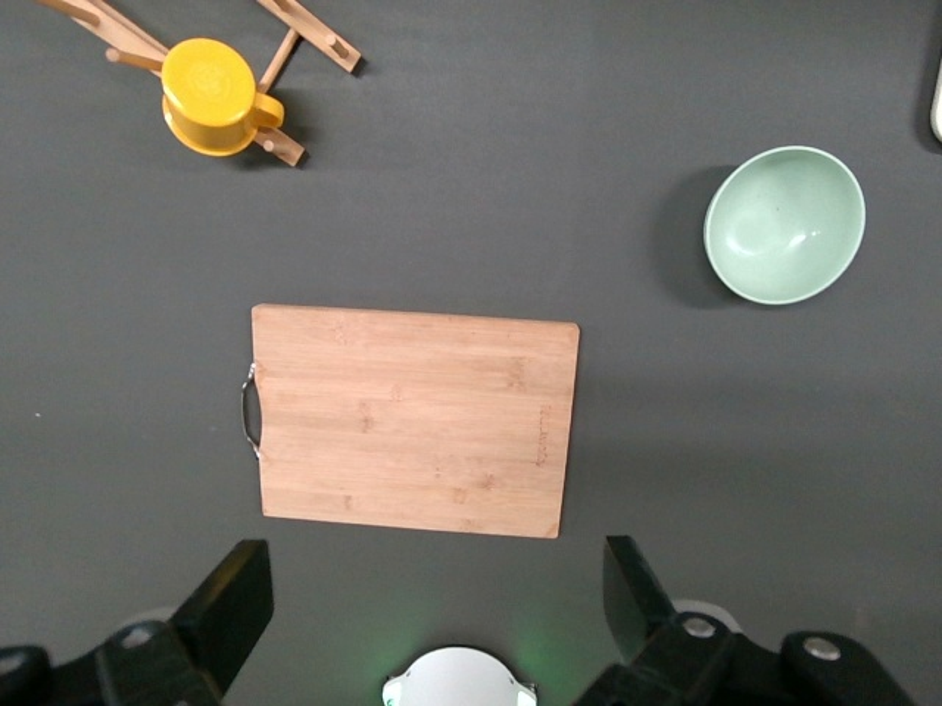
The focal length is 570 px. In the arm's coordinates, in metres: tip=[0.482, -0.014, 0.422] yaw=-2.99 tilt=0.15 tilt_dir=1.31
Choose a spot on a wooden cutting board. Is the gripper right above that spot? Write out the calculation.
Wooden cutting board: pixel (406, 419)
Spot straight below the gripper: (490, 327)
Gap right in the picture ≈ -0.088 m
Gap up in the picture ≈ -0.098 m
Picture right, in the arm's axes = (cos(yaw), sin(yaw)) = (cos(-2.99), sin(-2.99)) = (-0.989, -0.151)
Picture up, in the arm's axes = (-sin(yaw), cos(yaw)) = (0.151, -0.989)
Move = gap right * picture right + gap up * picture up = -0.088 * (-0.989, -0.151) + (-0.098) * (0.151, -0.989) = (0.072, 0.110) m
Goal = tip + move = (0.482, -0.014) + (0.072, 0.110) = (0.554, 0.096) m
Distance to move = sqrt(0.072^2 + 0.110^2) = 0.131 m
Lined up (within 0.02 m)? 0.131 >= 0.02, so no
